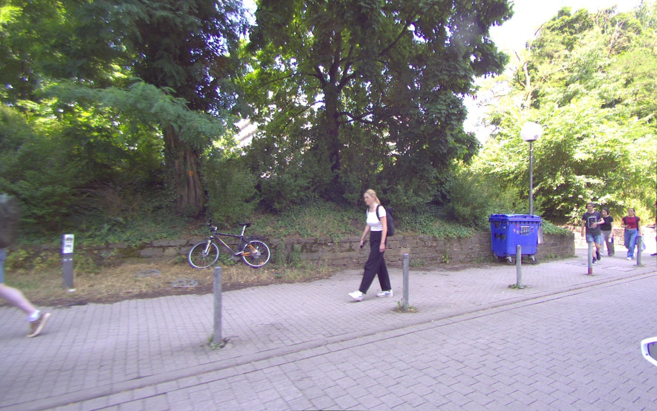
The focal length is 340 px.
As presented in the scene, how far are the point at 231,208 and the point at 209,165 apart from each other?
1287mm

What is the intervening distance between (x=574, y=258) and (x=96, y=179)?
1338 cm

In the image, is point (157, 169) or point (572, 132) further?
point (572, 132)

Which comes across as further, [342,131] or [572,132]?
[572,132]

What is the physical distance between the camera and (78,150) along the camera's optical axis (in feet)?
26.6

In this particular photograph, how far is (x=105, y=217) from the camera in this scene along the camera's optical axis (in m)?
6.99

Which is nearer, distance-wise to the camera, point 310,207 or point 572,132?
point 310,207

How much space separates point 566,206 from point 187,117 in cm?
1764

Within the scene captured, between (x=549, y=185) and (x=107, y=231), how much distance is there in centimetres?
1813

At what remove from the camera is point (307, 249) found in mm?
7867

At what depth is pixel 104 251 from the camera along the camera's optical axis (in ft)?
21.6

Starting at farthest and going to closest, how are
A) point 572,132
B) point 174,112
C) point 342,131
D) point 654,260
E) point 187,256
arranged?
point 572,132, point 342,131, point 654,260, point 187,256, point 174,112

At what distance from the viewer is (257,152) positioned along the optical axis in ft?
30.0

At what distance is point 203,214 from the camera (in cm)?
798

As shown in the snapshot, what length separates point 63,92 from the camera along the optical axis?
471 centimetres

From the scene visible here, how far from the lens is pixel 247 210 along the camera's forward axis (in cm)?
848

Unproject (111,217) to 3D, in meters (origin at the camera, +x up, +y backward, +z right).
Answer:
(-0.19, -7.01, -4.56)

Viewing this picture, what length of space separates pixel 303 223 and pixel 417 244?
10.4 feet

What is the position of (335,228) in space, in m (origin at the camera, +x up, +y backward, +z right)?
(-0.47, -8.24, 0.12)

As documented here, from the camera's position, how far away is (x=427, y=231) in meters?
9.11

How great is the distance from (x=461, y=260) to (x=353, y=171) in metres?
3.68

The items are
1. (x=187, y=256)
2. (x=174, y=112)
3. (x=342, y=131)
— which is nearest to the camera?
(x=174, y=112)

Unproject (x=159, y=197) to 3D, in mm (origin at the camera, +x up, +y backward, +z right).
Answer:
(253, -8067, -4097)
